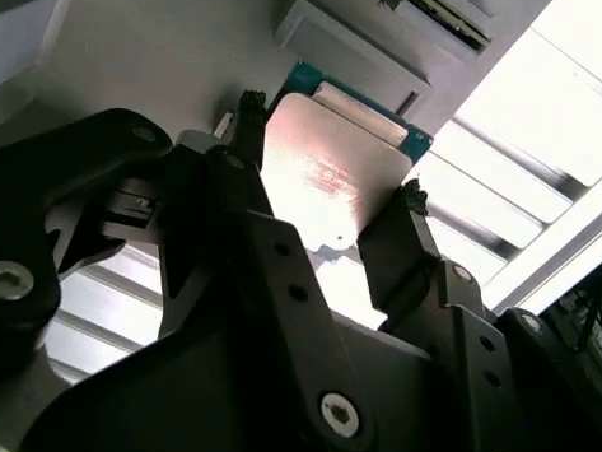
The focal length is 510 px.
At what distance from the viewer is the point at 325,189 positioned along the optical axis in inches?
5.76

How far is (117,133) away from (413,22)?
10.1 centimetres

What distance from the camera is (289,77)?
0.132 meters

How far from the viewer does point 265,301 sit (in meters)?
0.075

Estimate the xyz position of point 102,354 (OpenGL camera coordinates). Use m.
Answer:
(-0.112, -0.072, -0.284)

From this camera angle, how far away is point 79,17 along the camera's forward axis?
17.5cm

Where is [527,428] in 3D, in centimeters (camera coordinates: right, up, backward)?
(3.4, -3.1, -7.8)

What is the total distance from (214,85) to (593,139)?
6.09 inches

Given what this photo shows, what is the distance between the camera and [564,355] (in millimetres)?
104

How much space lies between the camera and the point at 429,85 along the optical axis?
0.177 metres

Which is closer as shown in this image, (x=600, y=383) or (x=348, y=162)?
(x=348, y=162)

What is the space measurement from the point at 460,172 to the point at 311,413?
176mm

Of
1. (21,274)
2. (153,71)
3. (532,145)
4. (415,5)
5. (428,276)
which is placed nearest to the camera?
(21,274)

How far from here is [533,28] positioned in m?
0.182

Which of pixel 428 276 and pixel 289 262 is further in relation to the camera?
pixel 428 276

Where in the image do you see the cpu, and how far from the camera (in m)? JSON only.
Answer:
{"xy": [326, 175], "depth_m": 0.144}

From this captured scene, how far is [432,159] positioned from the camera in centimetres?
21.4

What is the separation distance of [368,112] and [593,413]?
0.085 metres
